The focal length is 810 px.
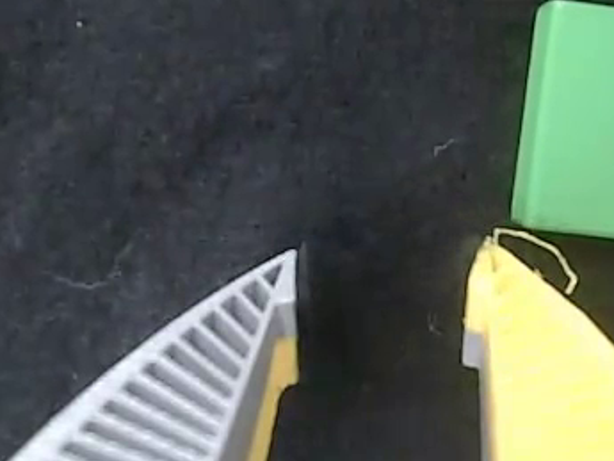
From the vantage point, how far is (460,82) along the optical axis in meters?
0.13

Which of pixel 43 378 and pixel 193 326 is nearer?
pixel 193 326

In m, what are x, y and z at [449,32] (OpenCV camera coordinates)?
(0.023, -0.031, 0.125)

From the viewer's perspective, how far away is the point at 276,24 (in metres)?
0.12

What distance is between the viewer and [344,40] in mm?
125

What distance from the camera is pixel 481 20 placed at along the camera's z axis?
0.409ft

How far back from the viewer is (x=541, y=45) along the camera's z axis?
0.394 feet

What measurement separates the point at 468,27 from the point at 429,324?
48mm

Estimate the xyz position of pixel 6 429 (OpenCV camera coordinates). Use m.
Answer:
(-0.047, 0.031, 0.134)

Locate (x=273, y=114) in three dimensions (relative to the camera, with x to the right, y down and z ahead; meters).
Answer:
(-0.005, -0.018, 0.127)

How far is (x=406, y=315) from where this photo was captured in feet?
0.43

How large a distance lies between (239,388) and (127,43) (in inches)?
2.27

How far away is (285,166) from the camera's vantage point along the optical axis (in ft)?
0.42

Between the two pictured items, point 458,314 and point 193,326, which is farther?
point 458,314

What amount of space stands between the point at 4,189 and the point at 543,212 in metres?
0.08

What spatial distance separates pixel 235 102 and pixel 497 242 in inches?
1.86

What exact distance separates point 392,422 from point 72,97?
72 mm

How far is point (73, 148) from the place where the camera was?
0.419 ft

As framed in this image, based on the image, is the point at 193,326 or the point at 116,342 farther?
the point at 116,342

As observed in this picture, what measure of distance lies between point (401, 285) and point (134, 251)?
43 mm

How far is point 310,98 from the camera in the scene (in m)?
0.13
